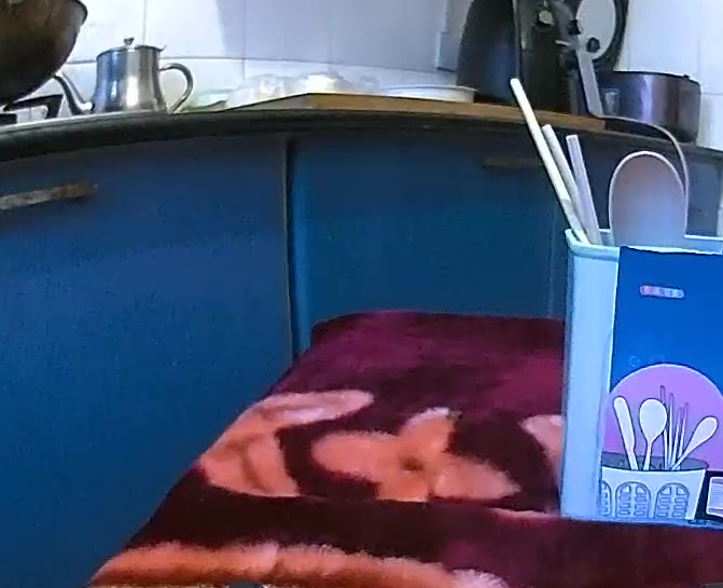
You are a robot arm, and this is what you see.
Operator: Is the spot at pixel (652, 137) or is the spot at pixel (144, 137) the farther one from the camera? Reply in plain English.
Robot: Between the spot at pixel (652, 137) and the spot at pixel (144, 137), the one lying at greater depth is the spot at pixel (652, 137).
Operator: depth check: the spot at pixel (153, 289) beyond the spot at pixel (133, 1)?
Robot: No
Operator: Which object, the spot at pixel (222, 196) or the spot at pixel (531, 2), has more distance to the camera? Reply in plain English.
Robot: From the camera's viewpoint, the farther of the spot at pixel (222, 196) and the spot at pixel (531, 2) is the spot at pixel (531, 2).
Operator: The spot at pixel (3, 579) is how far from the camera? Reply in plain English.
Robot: The photo places the spot at pixel (3, 579) at a depth of 49.7 cm.
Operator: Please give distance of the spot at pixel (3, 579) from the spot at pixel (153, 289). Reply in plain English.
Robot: The actual distance between the spot at pixel (3, 579) and the spot at pixel (153, 289) is close to 29.4 cm.
